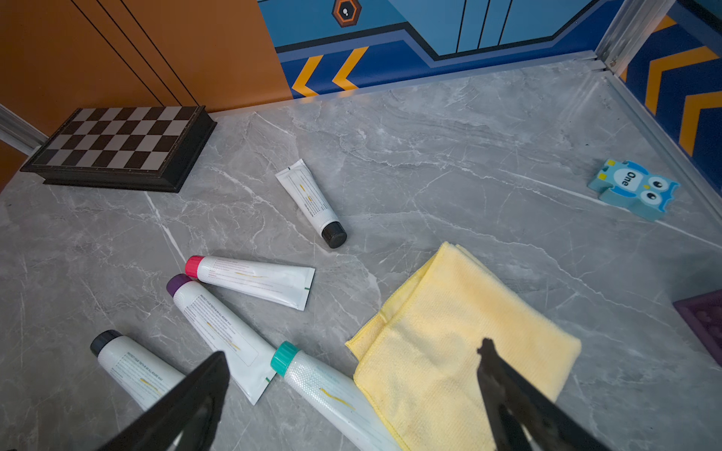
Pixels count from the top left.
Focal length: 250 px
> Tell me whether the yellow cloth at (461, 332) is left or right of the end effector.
right
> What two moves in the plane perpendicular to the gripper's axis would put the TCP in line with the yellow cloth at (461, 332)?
right: 10.9 cm and down: 12.2 cm
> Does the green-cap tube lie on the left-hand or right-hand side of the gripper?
left
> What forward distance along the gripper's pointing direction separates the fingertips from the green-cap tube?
about 8.5 cm
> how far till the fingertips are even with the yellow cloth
about 12.1 cm
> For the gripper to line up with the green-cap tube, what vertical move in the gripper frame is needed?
down: 15.6 cm
